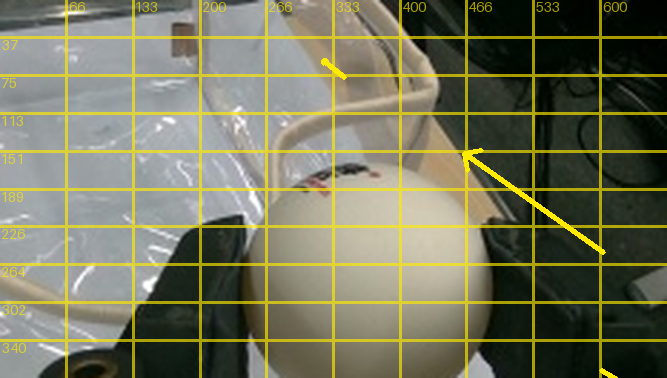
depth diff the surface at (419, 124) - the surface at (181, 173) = -18 cm
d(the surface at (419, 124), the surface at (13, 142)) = 28 cm
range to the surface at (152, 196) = 39 cm
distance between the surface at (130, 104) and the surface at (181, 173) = 7 cm
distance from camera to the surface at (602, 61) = 179 cm
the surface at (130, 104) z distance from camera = 43 cm
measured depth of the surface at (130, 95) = 44 cm
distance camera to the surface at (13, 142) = 39 cm
